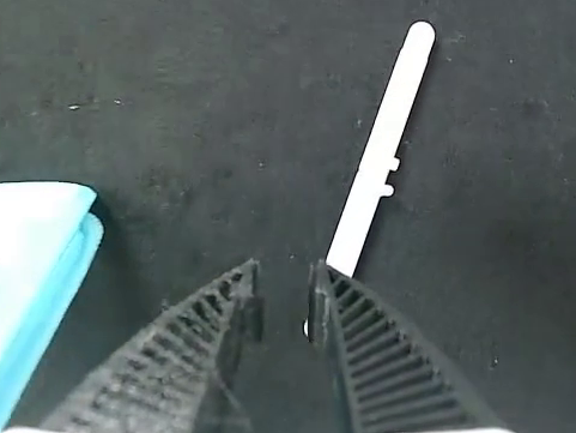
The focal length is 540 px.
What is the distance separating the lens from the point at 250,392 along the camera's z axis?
221 mm

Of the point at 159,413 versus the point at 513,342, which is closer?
the point at 159,413

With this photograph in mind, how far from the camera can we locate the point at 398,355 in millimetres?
102

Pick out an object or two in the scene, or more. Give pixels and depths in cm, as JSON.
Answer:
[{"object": "white pen", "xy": [386, 148], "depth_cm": 22.7}]

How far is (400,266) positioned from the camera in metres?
0.221

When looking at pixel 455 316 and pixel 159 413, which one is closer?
pixel 159 413

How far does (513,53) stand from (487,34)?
0.014 meters

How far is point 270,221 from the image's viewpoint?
23.2 centimetres

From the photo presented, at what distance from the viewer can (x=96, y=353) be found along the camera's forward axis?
23.4cm

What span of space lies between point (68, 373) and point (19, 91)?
13.1cm

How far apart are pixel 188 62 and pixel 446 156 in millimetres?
124

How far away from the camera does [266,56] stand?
245 mm

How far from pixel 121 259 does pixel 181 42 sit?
10.2cm

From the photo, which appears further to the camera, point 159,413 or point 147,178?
point 147,178

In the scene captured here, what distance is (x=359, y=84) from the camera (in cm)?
23.6

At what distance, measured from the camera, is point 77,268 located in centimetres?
21.0

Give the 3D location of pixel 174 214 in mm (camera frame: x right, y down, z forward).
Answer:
(-49, -1, 238)

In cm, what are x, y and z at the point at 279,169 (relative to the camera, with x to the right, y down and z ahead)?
(-0.4, -2.0, 23.5)
